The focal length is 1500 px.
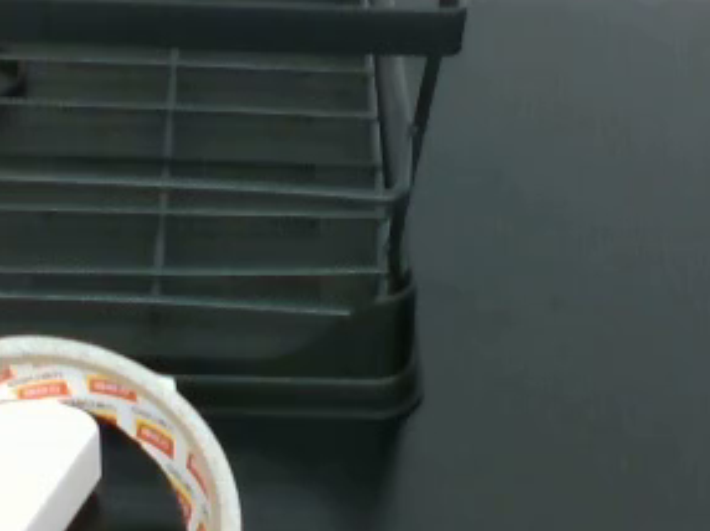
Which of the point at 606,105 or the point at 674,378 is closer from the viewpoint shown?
the point at 674,378

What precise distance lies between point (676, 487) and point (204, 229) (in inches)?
6.65

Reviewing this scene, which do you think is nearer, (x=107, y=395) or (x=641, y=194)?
(x=107, y=395)

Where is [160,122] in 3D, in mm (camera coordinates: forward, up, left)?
(534, 51, 69)

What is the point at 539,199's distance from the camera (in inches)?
20.75

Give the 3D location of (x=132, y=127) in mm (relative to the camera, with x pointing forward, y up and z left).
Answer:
(530, 49, 79)

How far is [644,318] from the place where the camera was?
484 mm

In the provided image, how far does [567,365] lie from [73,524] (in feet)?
0.526

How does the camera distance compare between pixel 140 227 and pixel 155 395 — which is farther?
pixel 140 227

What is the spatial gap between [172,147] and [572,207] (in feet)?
0.458

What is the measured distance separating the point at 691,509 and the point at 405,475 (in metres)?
0.079

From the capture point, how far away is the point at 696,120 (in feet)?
1.893

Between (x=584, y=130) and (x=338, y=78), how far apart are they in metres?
0.093

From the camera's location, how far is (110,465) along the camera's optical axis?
16.07 inches

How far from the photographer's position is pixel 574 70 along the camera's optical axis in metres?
0.596

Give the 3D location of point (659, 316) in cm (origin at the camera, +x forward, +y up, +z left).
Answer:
(48.6, -1.6, -9.6)

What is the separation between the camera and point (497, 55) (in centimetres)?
59.9

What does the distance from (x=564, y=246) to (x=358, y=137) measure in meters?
0.086

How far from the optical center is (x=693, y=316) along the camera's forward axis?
488 millimetres

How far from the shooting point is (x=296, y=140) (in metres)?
0.535

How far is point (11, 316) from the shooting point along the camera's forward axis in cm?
44.6
